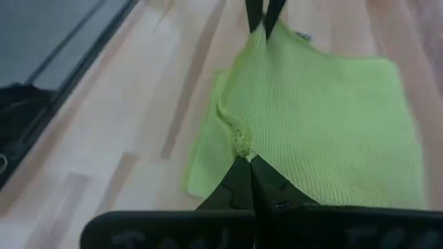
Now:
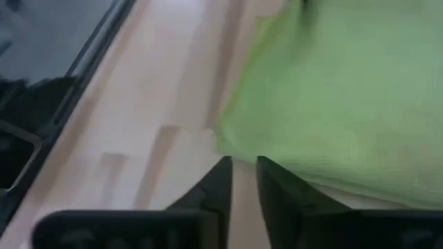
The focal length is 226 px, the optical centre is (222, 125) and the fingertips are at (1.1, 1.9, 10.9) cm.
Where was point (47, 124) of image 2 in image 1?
[15, 141]
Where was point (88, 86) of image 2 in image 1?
[61, 108]
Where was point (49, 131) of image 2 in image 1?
[16, 148]
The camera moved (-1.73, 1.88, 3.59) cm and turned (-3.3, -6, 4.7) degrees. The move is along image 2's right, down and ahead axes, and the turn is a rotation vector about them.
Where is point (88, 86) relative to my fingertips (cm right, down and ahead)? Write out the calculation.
Same point in image 1: (61, 108)
Lens distortion: small
Corrected for the turn = (61, 108) rotated by (3.3, 6, -4.7) degrees = (92, 108)
Shift in y = 108 − 86 = 22 px
Pixels from centre = 108 − 125 = -17 px
Depth = (focal length × move down − pixels from centre × move ahead) ÷ shift = (226 × 1.88 − (-17) × 3.59) ÷ 22 = (424.88 − (-61.03)) ÷ 22 = 485.91 ÷ 22 = 22.1 cm
Right of the camera ≈ -13.3 cm
Down from the camera ≈ -3.9 cm
Offset = (right, down, depth) − fingertips = (-13.3, -3.9, 22.1) − (1.1, 1.9, 10.9) = (-14.4, -5.8, 11.2) cm
Would the fingertips close on that exact spot? no
